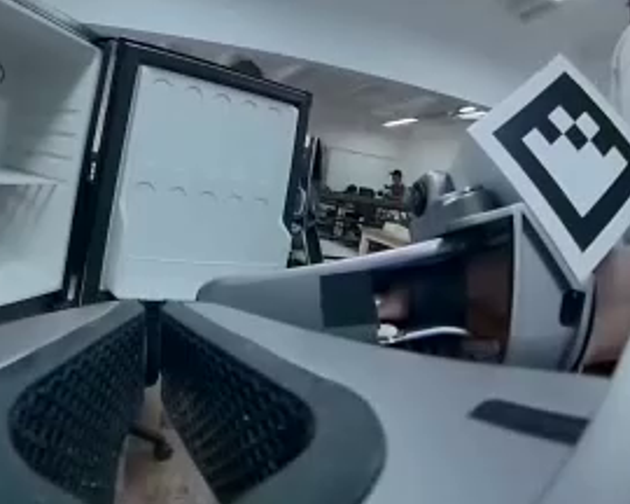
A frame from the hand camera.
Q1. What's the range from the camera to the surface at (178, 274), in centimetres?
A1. 59.4

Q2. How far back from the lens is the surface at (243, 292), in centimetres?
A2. 14.8

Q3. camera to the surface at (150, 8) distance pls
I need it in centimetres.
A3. 207.6

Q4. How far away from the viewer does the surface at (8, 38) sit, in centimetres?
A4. 31.4

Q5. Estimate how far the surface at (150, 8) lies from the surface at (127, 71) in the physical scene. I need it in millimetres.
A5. 2455

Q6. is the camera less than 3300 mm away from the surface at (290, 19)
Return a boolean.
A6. true

